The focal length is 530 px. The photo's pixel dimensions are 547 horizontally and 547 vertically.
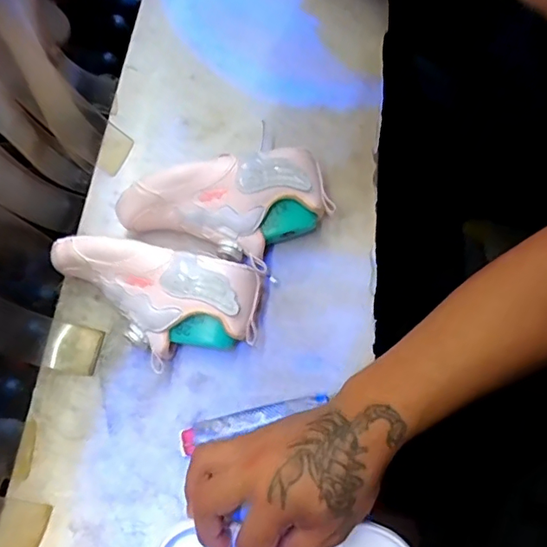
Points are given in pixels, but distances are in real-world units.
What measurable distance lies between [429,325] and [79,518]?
317 millimetres

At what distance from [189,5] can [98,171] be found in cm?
23.4

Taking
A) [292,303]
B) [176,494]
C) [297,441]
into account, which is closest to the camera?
[297,441]

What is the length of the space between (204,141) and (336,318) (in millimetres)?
239

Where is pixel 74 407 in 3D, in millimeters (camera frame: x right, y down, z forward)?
(-174, 117, 460)

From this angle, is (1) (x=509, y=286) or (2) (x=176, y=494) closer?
(1) (x=509, y=286)

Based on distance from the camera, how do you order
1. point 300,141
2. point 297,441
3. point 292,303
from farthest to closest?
1. point 300,141
2. point 292,303
3. point 297,441

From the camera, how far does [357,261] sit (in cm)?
48.7

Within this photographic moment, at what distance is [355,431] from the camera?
0.355 metres

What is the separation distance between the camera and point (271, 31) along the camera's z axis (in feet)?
1.916

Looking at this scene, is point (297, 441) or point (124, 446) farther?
point (124, 446)

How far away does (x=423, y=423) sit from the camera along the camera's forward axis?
35.2cm

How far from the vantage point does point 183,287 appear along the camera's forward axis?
0.426 meters

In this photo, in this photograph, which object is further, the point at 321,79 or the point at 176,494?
the point at 321,79

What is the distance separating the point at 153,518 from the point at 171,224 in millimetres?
249

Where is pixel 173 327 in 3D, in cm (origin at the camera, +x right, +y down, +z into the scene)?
(-8.3, 4.5, 43.6)

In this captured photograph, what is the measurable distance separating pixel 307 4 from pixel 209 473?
499mm

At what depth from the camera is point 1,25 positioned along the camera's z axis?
1.337 ft

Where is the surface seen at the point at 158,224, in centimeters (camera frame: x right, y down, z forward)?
(-10.5, -4.5, 48.4)

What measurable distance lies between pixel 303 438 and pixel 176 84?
1.350ft

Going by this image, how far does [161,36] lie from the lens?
0.609 meters

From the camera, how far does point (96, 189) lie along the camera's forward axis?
21.44 inches

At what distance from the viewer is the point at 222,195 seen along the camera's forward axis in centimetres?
45.8
